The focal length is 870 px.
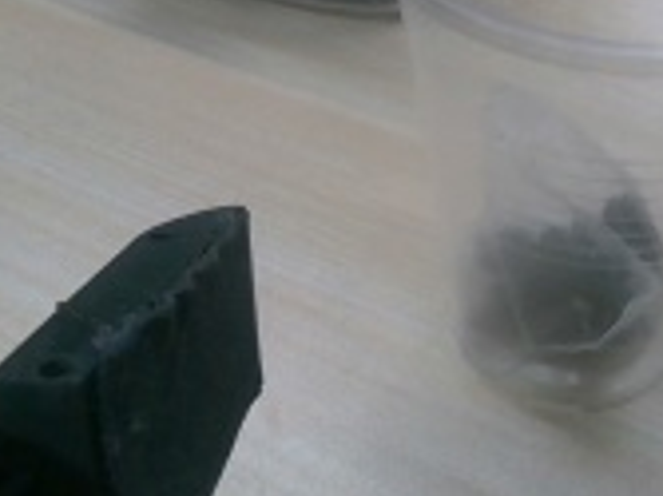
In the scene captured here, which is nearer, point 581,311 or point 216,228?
point 216,228

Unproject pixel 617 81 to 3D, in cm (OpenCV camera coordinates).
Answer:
(3.2, -1.9, 9.2)

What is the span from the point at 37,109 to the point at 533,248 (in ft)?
0.517

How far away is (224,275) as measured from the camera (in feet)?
0.290

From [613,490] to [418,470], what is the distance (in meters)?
0.036

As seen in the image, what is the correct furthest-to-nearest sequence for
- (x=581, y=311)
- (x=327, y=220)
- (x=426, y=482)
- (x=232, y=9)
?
(x=232, y=9) > (x=327, y=220) > (x=426, y=482) > (x=581, y=311)

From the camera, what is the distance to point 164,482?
0.078 meters

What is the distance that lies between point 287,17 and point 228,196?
7.1cm

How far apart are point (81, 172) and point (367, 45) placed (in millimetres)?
83

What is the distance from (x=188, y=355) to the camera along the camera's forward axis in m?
0.082

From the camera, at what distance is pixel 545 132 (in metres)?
0.105

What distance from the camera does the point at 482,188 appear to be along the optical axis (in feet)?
0.405

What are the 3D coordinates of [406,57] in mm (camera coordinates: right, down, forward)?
(21, -53, 239)

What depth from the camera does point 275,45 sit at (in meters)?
0.248

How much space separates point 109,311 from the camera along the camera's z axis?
7.5 centimetres

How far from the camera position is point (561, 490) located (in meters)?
0.156

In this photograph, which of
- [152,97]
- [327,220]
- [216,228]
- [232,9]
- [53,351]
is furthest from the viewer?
[232,9]

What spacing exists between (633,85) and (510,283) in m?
0.054

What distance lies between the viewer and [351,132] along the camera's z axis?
222 mm

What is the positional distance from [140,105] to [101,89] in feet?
0.044

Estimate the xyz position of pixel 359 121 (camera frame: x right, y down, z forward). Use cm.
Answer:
(0.8, -3.3, 22.5)

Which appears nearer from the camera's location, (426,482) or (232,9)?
(426,482)
